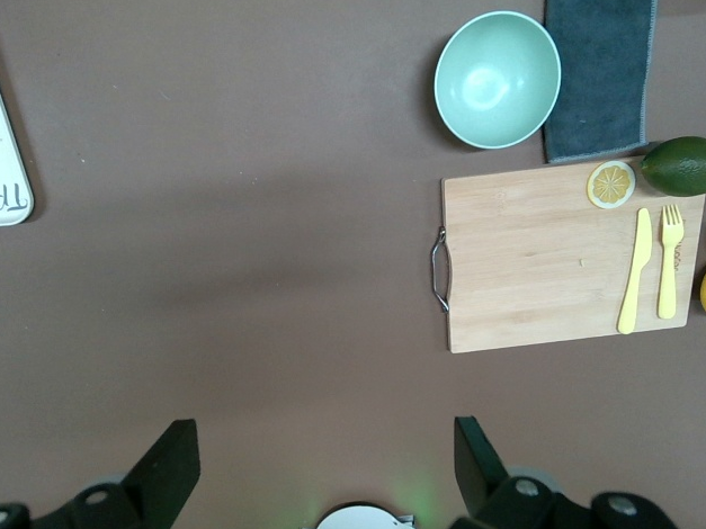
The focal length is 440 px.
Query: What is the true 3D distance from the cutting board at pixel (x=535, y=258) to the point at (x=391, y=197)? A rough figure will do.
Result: Somewhere around 8 inches.
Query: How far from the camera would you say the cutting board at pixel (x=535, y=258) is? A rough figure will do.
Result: Depth: 22 inches.
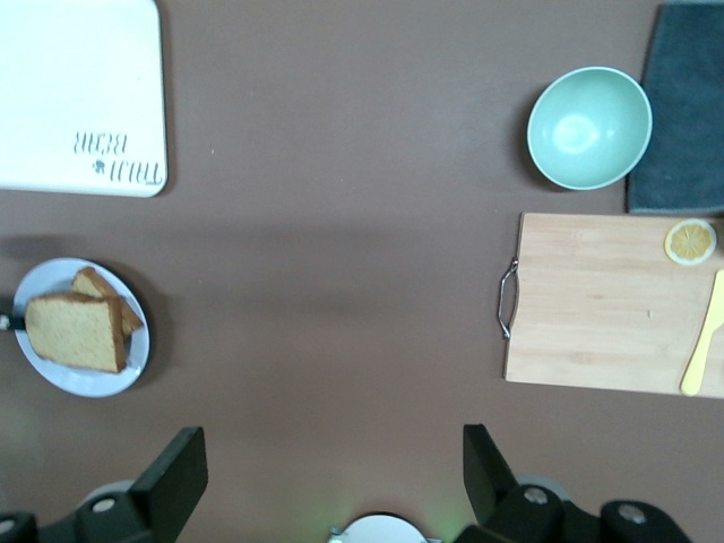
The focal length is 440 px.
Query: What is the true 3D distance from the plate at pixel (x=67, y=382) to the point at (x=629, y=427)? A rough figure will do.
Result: Somewhere around 34 inches.
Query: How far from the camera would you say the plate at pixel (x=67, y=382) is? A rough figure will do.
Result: Depth: 27 inches.
